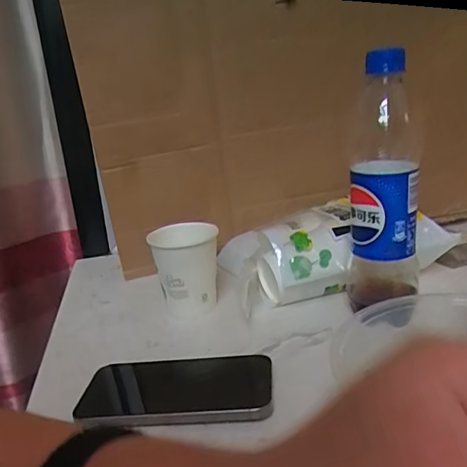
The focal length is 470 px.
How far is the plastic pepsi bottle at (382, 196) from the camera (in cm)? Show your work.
Endpoints: (388, 46), (384, 300)
Physical size ≈ 22.6 cm
Size in the image = √((388 − 384)² + (300 − 46)²) = 254 px
Depth = focal length × physical size / size in the image = 470 × 22.6 / 254 = 41.8 cm
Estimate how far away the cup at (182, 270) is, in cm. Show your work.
Endpoints: (183, 222), (183, 318)
Physical size ≈ 10.1 cm
Size in the image = 318 − 222 = 96 px
Depth = focal length × physical size / size in the image = 470 × 10.1 / 96 = 49.4 cm
